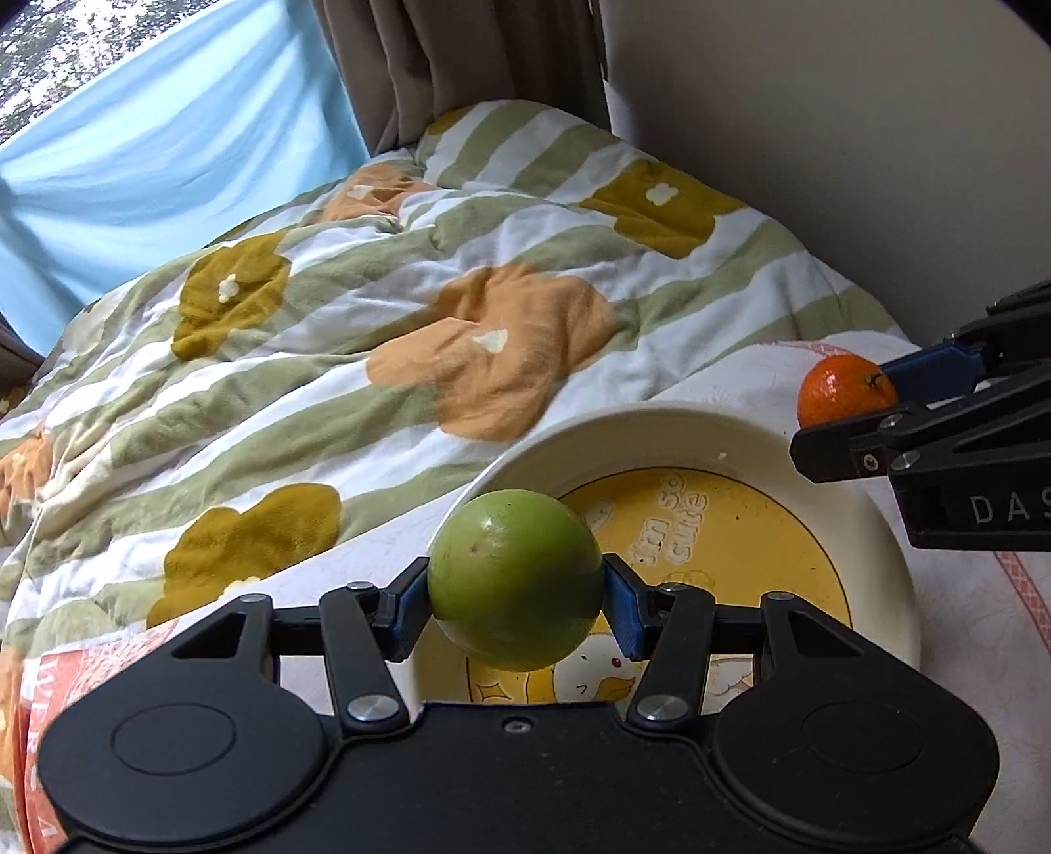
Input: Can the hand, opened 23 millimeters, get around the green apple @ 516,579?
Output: No.
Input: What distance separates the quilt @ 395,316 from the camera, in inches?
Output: Its depth is about 23.3 inches.
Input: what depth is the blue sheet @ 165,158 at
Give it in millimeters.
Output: It's about 815 millimeters away.
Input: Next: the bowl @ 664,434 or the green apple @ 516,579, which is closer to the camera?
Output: The green apple is the nearer one.
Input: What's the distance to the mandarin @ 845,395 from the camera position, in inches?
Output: Looks like 5.0 inches.
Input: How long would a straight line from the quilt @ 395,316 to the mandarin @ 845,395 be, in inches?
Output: Best guess: 21.8 inches.
